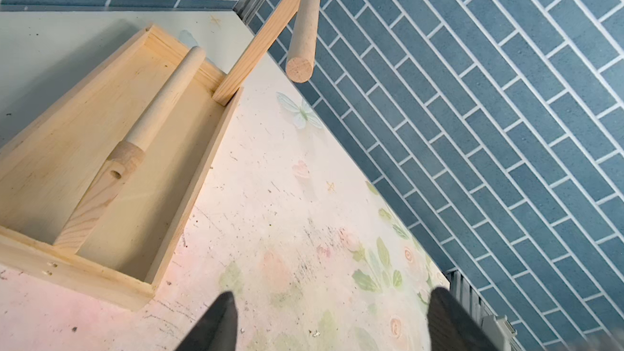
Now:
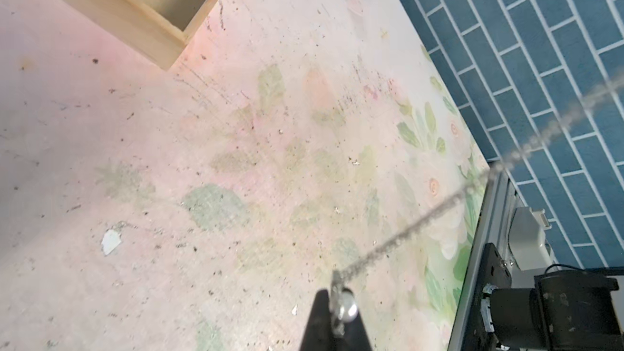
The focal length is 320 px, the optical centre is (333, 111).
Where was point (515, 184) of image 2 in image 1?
[477, 291]
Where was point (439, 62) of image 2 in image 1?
[385, 190]
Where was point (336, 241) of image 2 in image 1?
out of view
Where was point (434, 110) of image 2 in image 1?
[386, 243]
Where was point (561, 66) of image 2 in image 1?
[483, 184]
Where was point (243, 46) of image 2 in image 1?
[202, 257]
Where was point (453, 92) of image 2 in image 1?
[403, 215]
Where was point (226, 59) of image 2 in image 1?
[188, 277]
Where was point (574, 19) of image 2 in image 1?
[481, 147]
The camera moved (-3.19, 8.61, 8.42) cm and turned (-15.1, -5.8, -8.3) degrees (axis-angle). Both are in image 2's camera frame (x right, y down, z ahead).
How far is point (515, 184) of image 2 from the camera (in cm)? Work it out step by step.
Match in image 1: (477, 291)
Lens distortion: small, but non-square pixels can throw off triangulation
Depth ≈ 67.9 cm
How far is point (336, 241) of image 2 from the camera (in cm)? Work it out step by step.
Match in image 1: out of view, so can't triangulate
Depth ≈ 29.7 cm
